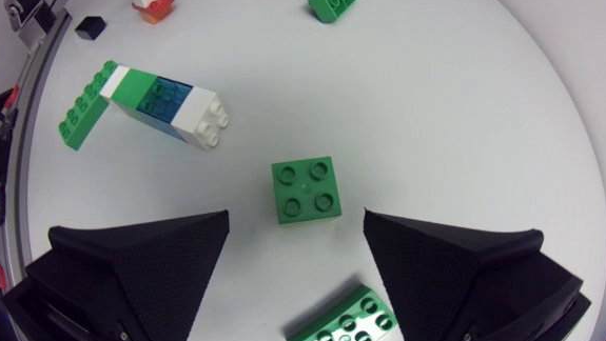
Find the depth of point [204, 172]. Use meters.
0.159
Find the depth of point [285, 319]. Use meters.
0.133
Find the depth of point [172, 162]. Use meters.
0.160
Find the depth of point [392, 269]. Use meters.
0.085
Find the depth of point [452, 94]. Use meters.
0.187
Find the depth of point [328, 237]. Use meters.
0.149
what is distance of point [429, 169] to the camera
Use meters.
0.164
